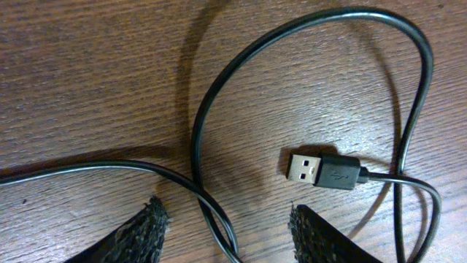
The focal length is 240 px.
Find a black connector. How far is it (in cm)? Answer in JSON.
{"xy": [331, 171], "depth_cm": 10.2}
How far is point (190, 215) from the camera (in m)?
0.103
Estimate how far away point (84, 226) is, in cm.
9.4
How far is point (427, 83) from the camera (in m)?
0.107
